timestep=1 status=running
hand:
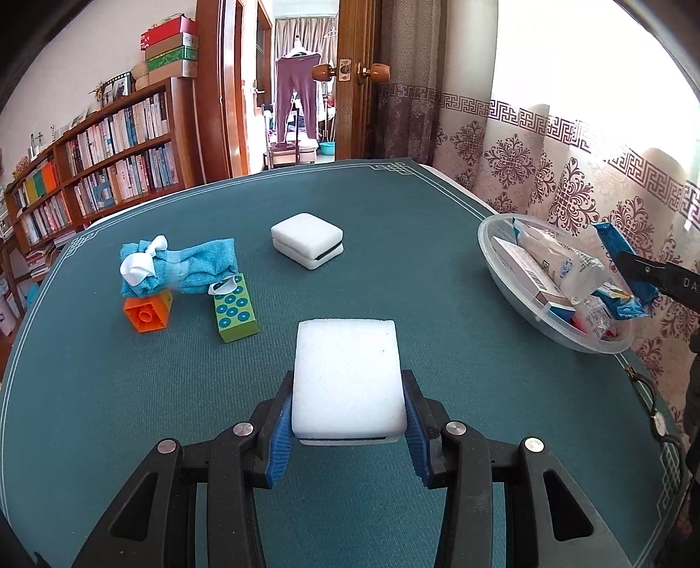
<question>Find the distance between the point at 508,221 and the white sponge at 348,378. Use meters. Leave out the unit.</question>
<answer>0.311</answer>
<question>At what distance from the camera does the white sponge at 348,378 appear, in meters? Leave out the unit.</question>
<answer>0.103</answer>
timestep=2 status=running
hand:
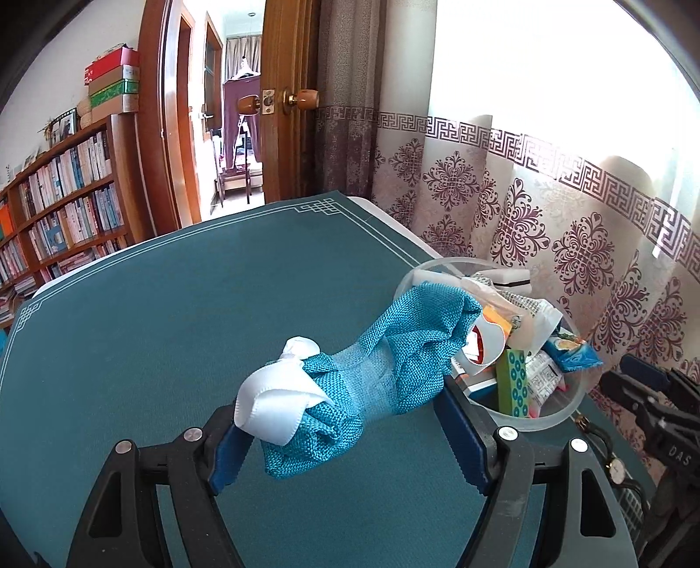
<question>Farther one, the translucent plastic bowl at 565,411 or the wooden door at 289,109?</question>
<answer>wooden door</answer>
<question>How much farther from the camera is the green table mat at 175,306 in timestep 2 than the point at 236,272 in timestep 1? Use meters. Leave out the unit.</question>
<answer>0.070</answer>
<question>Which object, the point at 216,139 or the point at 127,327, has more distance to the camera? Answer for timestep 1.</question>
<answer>point at 216,139</answer>
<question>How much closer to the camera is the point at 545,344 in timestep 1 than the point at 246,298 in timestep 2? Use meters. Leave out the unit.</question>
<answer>0.091</answer>
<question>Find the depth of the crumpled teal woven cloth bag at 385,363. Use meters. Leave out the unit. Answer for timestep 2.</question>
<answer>0.096</answer>
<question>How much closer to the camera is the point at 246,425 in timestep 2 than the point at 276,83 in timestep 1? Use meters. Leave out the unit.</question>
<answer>1.656</answer>
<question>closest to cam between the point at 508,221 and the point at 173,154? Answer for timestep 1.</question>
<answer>point at 508,221</answer>
